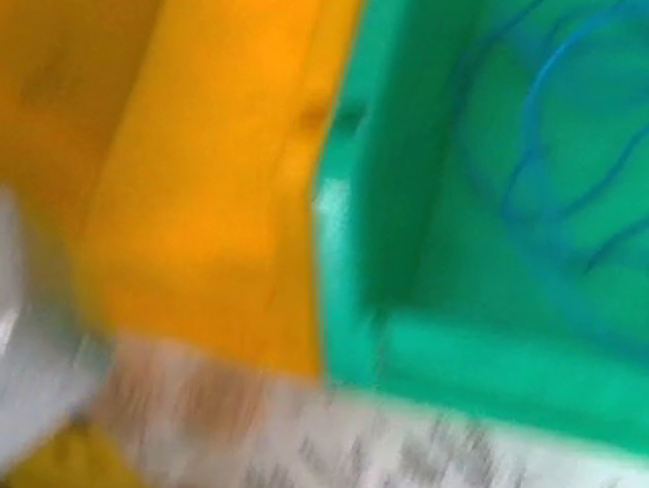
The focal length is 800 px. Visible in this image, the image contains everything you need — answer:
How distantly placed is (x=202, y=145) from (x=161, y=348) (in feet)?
0.236

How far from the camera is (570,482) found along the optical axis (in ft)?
0.713

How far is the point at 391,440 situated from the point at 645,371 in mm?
82

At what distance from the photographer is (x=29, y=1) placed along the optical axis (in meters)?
0.241

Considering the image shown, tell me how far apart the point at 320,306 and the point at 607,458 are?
93 millimetres

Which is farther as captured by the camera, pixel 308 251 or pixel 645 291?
pixel 645 291

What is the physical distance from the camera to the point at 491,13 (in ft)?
0.863

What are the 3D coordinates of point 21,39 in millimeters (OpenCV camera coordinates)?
(-92, -62, 241)

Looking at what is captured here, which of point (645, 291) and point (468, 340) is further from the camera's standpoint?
point (645, 291)

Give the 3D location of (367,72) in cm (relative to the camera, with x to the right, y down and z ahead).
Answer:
(1.0, -3.9, 18.1)

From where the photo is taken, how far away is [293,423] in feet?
0.803

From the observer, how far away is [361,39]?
18.5 centimetres

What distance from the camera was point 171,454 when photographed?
25.3cm

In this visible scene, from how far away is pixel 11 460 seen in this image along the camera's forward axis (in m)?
0.149

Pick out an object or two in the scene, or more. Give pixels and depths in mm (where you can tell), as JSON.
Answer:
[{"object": "green bin", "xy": [552, 377], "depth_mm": 187}, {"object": "blue cable", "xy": [613, 112]}]

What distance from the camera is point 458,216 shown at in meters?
0.245

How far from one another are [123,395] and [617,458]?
0.155 m

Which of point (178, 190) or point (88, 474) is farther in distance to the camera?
point (178, 190)
